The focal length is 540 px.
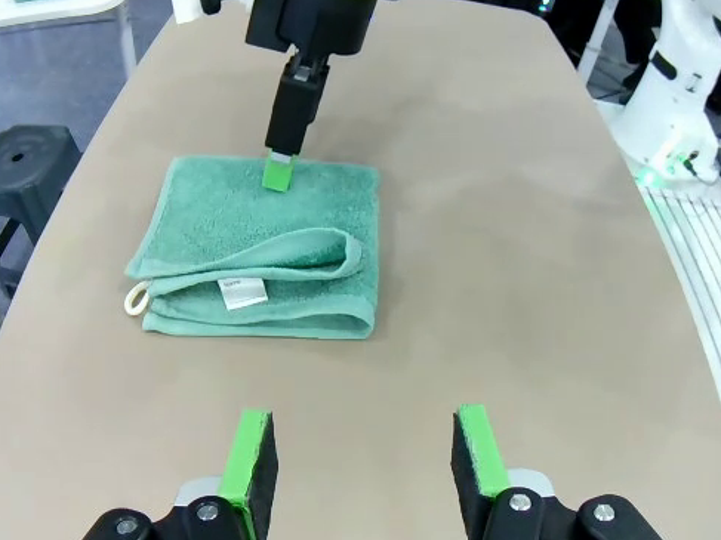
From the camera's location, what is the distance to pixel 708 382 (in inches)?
15.45

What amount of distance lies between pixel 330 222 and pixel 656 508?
342 mm

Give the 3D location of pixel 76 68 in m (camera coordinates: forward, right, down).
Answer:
(2.212, -1.361, -0.979)

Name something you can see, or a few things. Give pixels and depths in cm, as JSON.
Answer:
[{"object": "dark stool", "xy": [27, 172], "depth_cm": 112.2}, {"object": "towel", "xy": [292, 256], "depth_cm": 39.5}]

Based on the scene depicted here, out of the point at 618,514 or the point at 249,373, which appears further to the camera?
the point at 249,373

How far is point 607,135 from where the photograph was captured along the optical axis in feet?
2.013

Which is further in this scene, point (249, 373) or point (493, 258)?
point (493, 258)

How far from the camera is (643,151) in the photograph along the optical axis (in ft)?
2.587

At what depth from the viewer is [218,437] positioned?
0.329 m

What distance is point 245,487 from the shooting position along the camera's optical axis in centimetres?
10.5

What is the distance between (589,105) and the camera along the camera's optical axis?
0.652 metres

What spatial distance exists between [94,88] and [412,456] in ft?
7.697

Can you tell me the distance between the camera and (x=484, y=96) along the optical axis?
0.626m

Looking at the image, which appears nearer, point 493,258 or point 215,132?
point 493,258

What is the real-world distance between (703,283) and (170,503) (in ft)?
2.363

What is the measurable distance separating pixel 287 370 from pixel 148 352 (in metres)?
0.103

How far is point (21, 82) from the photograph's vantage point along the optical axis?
213.4 cm

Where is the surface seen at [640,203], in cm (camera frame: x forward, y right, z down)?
(53.4, 30.7, -7.6)
